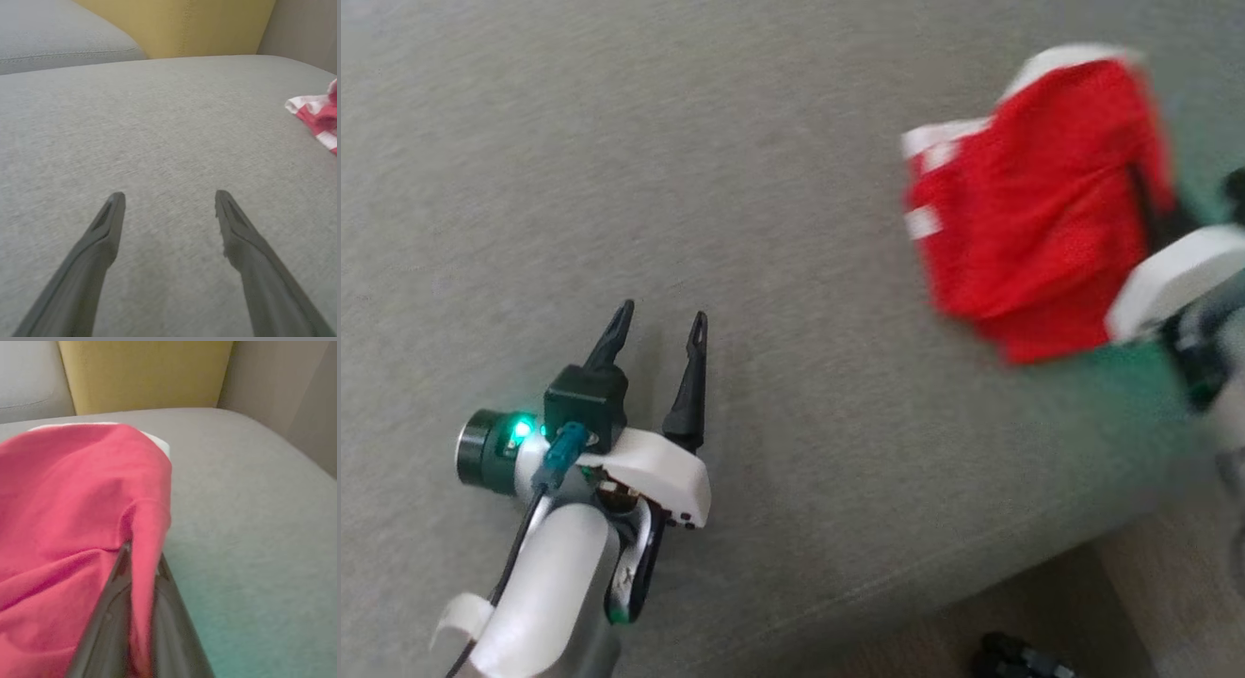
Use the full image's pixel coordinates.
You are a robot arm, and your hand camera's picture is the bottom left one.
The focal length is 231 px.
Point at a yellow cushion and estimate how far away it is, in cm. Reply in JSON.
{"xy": [142, 374], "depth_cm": 40.7}
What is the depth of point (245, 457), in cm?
27.6
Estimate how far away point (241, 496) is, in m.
0.226
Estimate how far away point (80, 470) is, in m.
0.115
